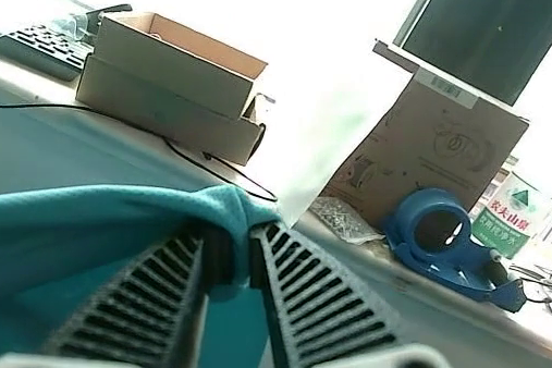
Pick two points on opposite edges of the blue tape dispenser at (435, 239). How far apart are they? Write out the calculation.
True size ≈ 14.3 cm
Opposite edges: (404, 199), (484, 301)
Size in pixels = √((484 − 404)² + (301 − 199)²) = 130 px
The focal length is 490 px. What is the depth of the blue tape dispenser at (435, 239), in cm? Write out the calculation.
Distance from the camera = focal length × true size / size in pixels = 490 × 14.3 / 130 = 53.9 cm
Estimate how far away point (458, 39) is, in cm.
62.4
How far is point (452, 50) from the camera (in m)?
0.629
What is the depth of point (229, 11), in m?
0.777
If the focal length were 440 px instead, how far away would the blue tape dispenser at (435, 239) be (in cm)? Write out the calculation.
Distance from the camera = focal length × true size / size in pixels = 440 × 14.3 / 130 = 48.4 cm
